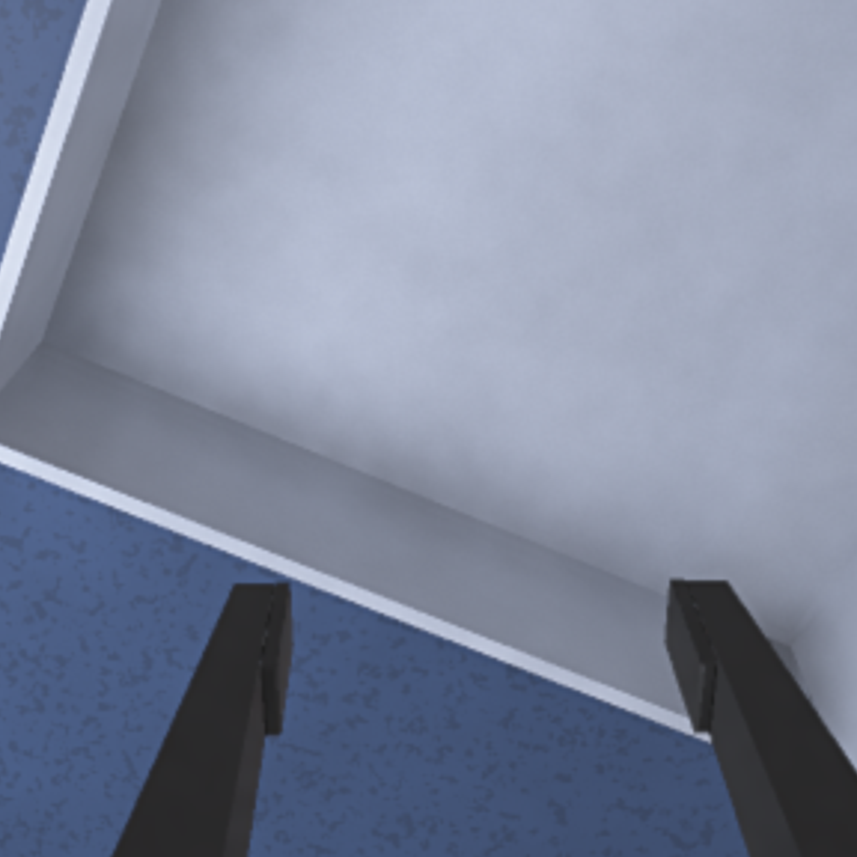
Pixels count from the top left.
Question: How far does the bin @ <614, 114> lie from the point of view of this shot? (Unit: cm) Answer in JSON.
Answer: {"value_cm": 27.2}

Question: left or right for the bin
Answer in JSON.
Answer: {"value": "right"}

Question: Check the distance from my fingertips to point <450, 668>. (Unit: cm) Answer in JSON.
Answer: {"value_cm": 17.6}

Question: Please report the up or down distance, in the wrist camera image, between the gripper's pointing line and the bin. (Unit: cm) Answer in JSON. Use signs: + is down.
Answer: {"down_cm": -4.7}

